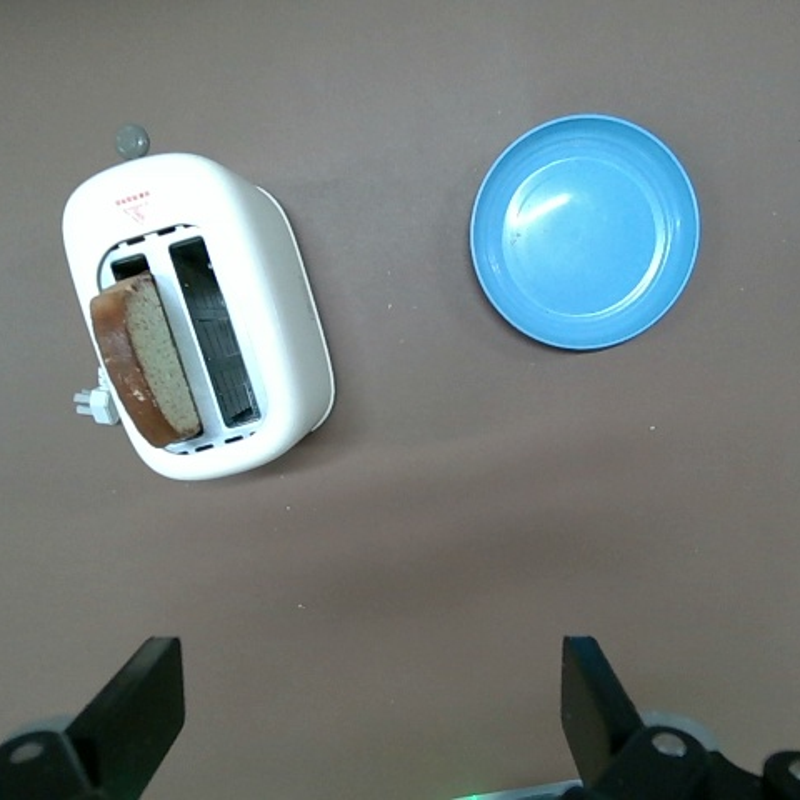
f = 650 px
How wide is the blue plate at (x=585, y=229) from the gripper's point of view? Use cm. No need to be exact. The blue plate at (x=585, y=229) is approximately 20 cm in width.
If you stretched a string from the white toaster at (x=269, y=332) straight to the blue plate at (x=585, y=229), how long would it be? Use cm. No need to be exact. The distance of the white toaster at (x=269, y=332) from the blue plate at (x=585, y=229) is about 30 cm.
